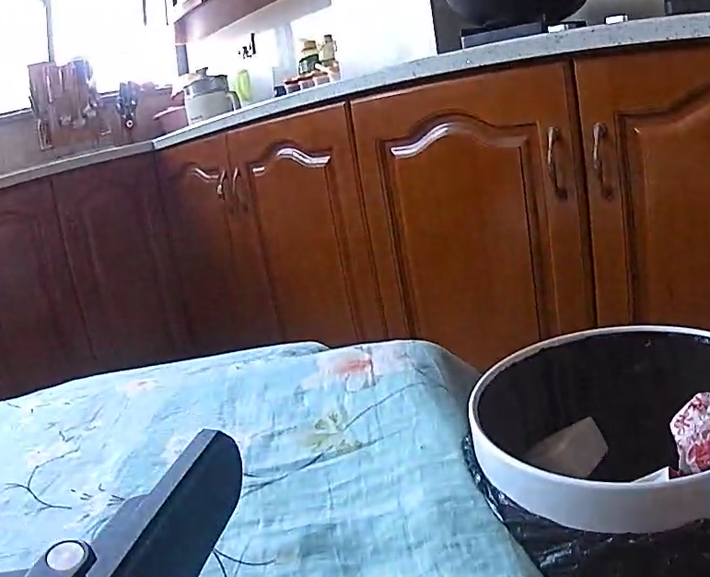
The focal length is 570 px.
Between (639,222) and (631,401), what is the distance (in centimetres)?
41.6

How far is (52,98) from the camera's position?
5.523 ft

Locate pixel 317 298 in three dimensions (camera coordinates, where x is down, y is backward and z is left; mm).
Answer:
(21, -1254, 84)

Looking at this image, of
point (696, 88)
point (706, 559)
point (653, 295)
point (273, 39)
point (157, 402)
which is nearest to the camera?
point (706, 559)

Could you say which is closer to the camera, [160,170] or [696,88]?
[696,88]

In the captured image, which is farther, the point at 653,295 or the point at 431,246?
the point at 431,246

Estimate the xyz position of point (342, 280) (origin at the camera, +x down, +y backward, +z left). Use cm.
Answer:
(-1.6, -117.6, 2.7)

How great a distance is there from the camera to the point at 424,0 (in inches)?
45.41

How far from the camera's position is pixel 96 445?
417mm

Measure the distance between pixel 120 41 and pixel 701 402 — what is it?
2.367 m

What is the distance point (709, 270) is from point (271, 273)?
970 millimetres

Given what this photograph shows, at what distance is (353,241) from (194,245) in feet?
2.151

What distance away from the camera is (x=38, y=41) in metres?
1.822

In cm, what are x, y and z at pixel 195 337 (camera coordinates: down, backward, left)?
(15.5, -175.8, 51.1)

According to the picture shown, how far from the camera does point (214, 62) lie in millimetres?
2184

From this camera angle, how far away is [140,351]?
5.408ft

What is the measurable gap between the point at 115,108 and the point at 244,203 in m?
0.905

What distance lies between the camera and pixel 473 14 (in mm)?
979

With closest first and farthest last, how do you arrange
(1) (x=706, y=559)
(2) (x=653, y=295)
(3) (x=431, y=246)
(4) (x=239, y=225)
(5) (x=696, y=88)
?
(1) (x=706, y=559) → (5) (x=696, y=88) → (2) (x=653, y=295) → (3) (x=431, y=246) → (4) (x=239, y=225)

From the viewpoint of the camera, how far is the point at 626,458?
371 mm

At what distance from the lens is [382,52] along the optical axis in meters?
1.283

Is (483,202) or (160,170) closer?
(483,202)

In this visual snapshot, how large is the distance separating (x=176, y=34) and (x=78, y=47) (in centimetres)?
41.3
